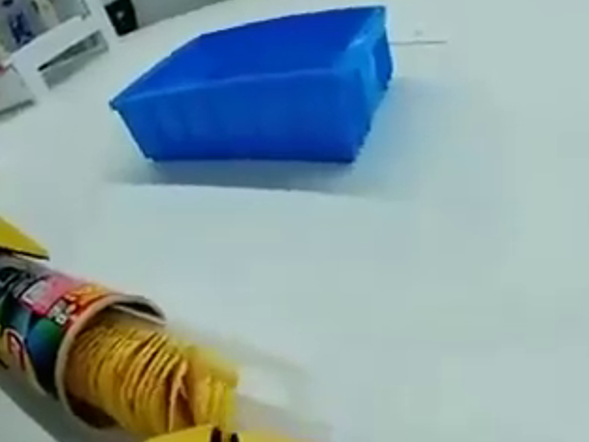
Which one's nearer, the blue box at (258, 93) or the can at (4, 301)? Reply in plain English. The can is closer to the camera.
Figure out whether the table at (505, 215) or the point at (34, 66) is nearer the camera. Reply in plain English. It's the table at (505, 215).
In this picture, how far from the camera is the point at (475, 394) (metres)? Reply in plain English. Depth: 0.147 m.
Let me know the depth of the point at (6, 158). (in metres) Reply in plain English. About 0.600 m.
The point at (478, 68) is further than the point at (215, 382) by how much (metres)? Reply in plain English. The point at (478, 68) sits 0.220 m further back.
Which sits closer to the camera, the point at (435, 15) or the point at (292, 439), in this frame? Reply in plain English. Closer: the point at (292, 439)
